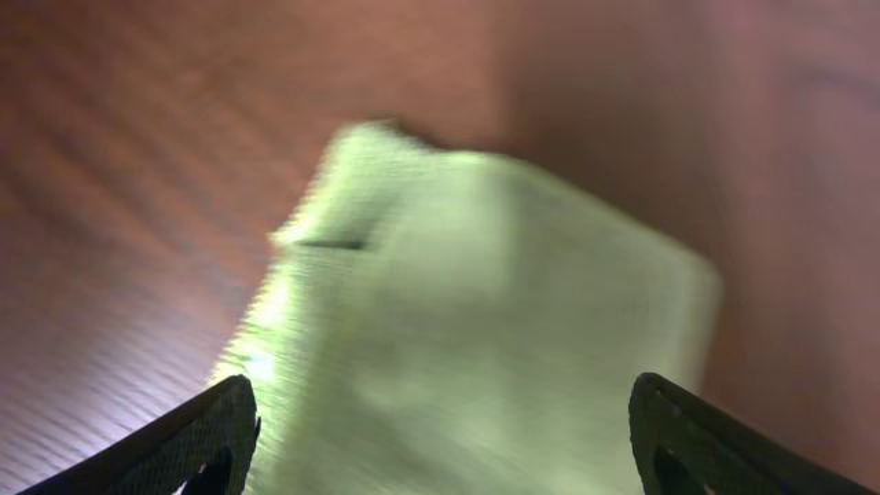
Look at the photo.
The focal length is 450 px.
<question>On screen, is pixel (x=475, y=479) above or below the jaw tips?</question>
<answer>Below.</answer>
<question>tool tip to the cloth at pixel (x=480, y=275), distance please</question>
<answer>About 8.7 centimetres.</answer>
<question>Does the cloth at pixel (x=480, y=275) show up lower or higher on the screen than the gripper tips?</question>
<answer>Higher.</answer>
